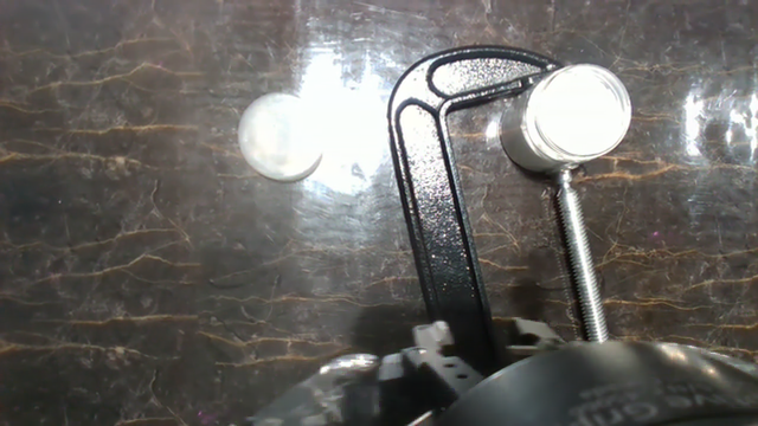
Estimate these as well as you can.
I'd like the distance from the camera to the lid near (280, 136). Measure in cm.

About 40.2 cm from the camera.

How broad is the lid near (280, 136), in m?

roughly 0.062 m

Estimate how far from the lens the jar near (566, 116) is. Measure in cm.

Around 35.3 cm.

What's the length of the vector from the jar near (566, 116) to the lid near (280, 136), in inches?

About 8.0 in apart.

